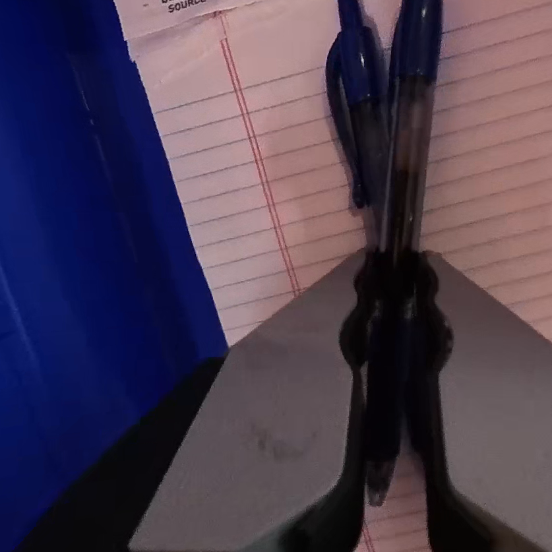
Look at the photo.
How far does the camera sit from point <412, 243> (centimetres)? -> The depth of point <412, 243> is 13.0 centimetres.
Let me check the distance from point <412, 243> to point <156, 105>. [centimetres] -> distance from point <412, 243> to point <156, 105> is roughly 8.3 centimetres
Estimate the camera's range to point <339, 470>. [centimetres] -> Along the camera's viewing axis, point <339, 470> is 7.3 centimetres out.
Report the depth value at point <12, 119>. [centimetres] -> The distance between the lens and point <12, 119> is 14.7 centimetres.
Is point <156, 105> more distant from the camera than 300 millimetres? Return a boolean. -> false
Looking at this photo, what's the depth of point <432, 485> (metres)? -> The z-distance from the camera to point <432, 485> is 0.070 metres.
